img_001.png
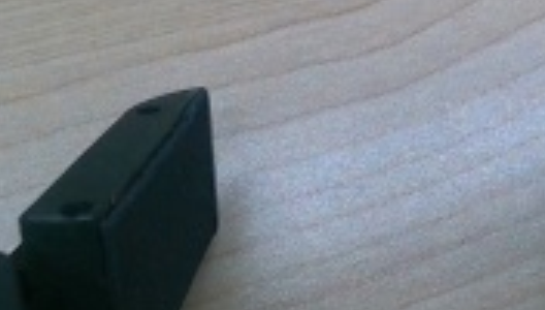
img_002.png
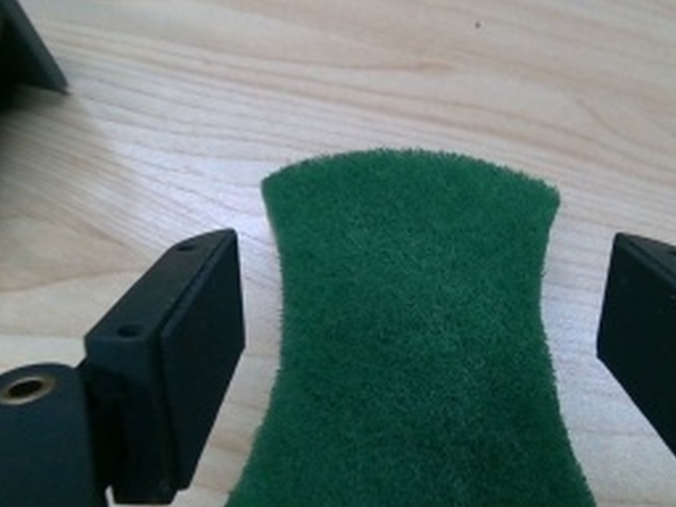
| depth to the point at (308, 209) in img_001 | 11.3 cm. |
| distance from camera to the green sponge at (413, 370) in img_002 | 11.9 cm. |
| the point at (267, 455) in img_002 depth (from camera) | 11.2 cm. |
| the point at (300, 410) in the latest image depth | 11.6 cm. |
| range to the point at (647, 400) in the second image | 8.7 cm. |
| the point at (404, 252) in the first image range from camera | 10.9 cm. |
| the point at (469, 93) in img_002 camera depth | 18.9 cm. |
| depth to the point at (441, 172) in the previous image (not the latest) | 11.4 cm. |
